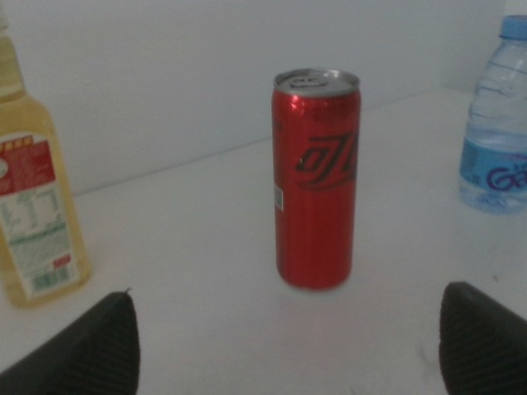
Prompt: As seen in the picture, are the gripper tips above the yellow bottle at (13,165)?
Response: no

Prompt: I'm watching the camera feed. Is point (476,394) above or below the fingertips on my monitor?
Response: below

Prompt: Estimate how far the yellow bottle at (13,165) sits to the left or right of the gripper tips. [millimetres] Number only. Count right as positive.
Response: -159

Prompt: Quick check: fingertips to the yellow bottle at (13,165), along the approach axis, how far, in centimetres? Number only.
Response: 18.9

